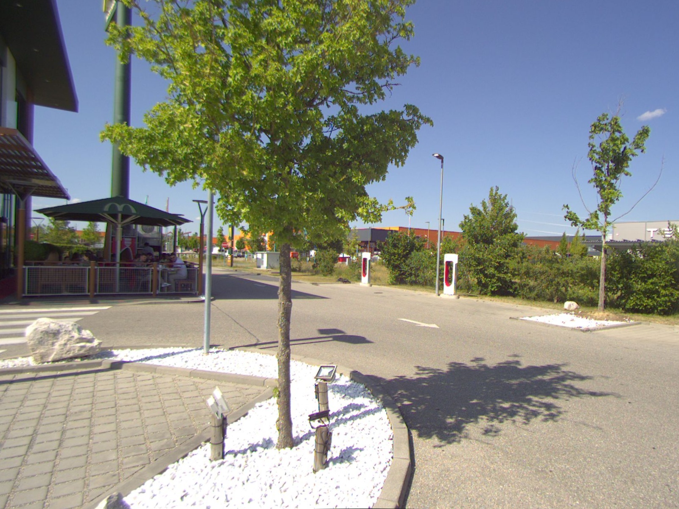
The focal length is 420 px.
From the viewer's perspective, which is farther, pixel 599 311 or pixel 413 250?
pixel 413 250

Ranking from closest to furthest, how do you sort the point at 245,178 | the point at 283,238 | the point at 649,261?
the point at 245,178
the point at 283,238
the point at 649,261

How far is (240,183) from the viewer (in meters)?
2.66

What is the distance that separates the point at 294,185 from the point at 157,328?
6533 mm

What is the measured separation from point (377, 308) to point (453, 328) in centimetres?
343

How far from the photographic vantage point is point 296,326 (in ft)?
26.8

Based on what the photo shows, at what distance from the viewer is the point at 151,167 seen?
10.9ft

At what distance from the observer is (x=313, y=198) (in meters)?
2.89

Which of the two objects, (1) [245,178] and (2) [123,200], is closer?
(1) [245,178]

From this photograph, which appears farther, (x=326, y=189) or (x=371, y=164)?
(x=371, y=164)

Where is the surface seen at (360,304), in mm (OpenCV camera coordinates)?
(670, 1469, 12703)

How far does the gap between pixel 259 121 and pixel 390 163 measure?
1.11 m

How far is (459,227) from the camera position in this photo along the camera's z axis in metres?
24.9

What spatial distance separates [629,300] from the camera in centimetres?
1316

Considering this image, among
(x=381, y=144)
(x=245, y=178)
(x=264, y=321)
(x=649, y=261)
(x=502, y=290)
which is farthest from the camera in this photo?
(x=502, y=290)

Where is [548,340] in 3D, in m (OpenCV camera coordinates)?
(4.07, 1.60, 7.84)

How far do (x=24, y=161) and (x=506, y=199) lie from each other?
2276cm

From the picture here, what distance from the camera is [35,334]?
219 inches

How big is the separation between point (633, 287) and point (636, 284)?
0.15 m

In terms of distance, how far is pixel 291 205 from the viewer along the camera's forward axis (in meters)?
2.71

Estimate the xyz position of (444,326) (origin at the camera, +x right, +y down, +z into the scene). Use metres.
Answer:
(2.32, 1.52, 9.03)

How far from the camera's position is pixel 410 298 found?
15804mm

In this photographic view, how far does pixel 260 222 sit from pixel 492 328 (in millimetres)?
7821
